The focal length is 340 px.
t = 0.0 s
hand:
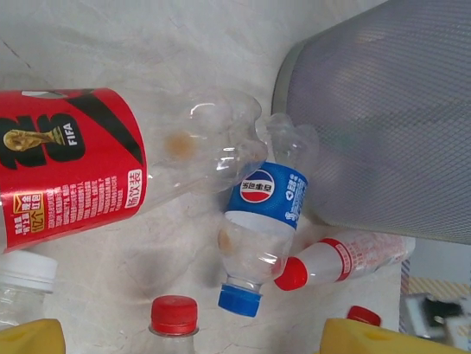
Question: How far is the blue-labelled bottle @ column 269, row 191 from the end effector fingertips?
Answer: 171 mm

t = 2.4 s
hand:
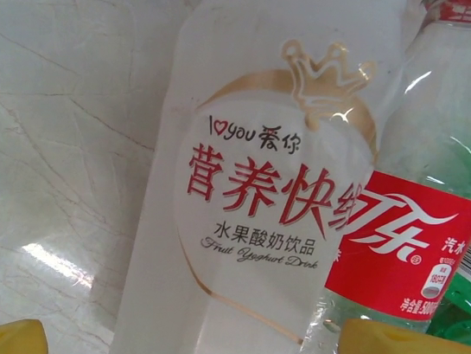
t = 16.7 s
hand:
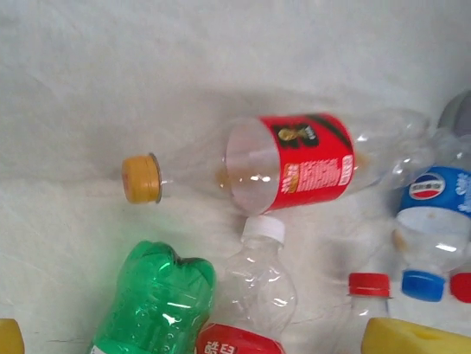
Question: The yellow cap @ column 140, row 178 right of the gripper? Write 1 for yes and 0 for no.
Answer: 0

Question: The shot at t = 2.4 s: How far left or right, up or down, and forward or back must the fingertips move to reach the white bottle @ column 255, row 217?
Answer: right: 15 mm, up: 35 mm, forward: 4 mm

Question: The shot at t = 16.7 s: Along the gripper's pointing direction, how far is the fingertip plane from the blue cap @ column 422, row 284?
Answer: 157 mm

